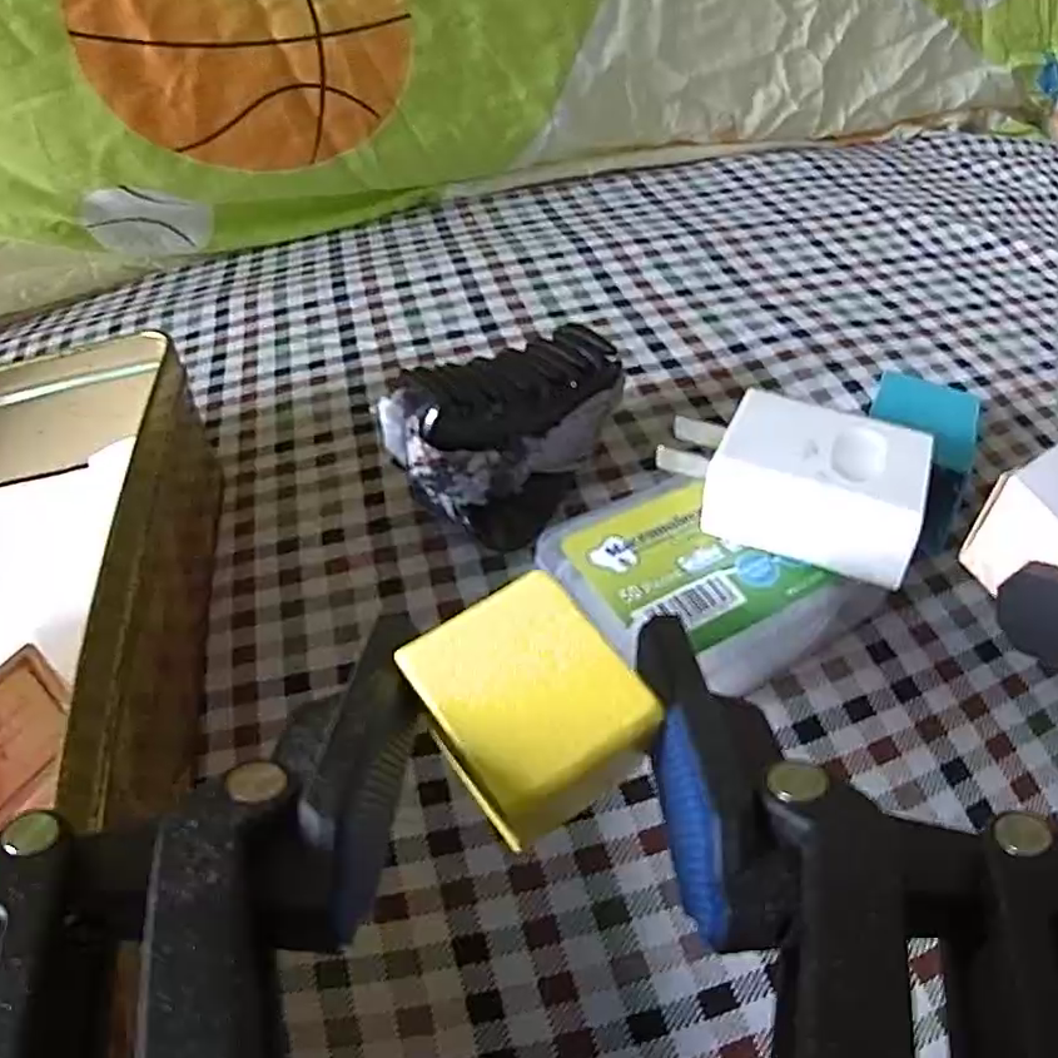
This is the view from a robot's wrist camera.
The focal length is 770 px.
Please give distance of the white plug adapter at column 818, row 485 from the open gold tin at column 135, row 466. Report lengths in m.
0.152 m
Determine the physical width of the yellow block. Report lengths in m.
0.025 m
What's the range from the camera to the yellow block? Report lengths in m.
0.093 m
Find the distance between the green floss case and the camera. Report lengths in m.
0.156 m
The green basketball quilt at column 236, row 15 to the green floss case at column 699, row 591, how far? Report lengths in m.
0.298 m
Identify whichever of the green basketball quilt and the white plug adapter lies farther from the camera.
the green basketball quilt
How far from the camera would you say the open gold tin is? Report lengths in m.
0.164 m
